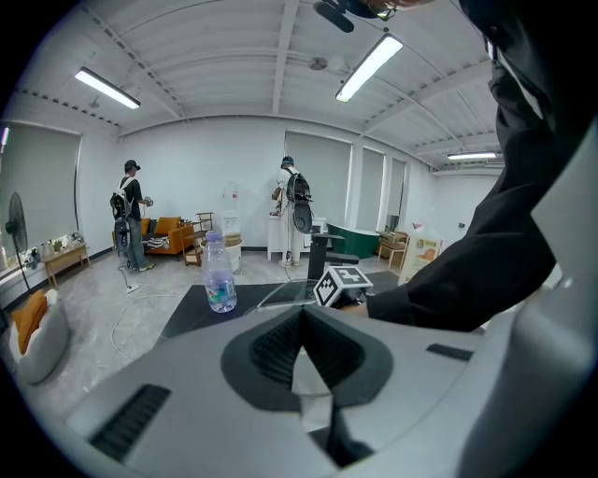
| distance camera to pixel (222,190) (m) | 2.12 |
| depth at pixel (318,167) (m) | 2.73 |
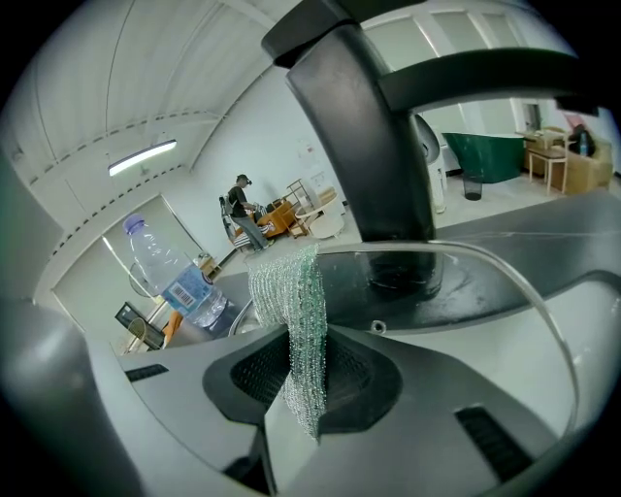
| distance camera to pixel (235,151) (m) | 2.38 |
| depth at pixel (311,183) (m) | 2.01 |
